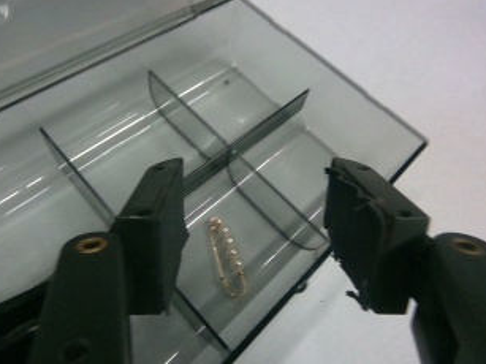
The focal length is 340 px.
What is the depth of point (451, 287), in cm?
6.0
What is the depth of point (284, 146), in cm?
19.4
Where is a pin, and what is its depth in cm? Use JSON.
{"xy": [228, 258], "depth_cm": 15.9}
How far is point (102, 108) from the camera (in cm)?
18.2
